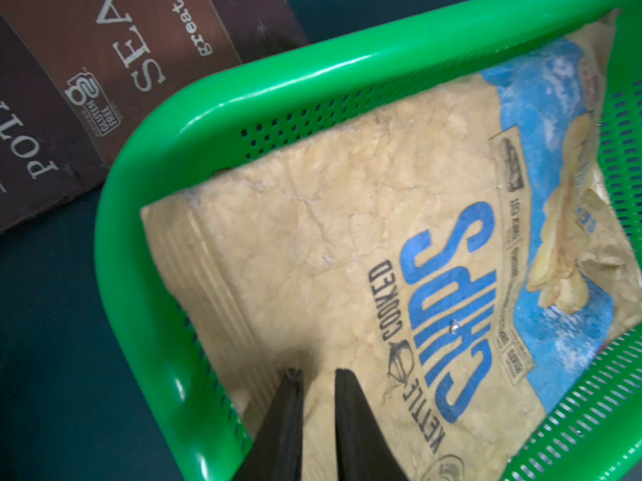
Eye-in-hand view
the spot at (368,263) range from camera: 10 centimetres
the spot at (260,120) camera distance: 11 centimetres
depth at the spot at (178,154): 10 centimetres
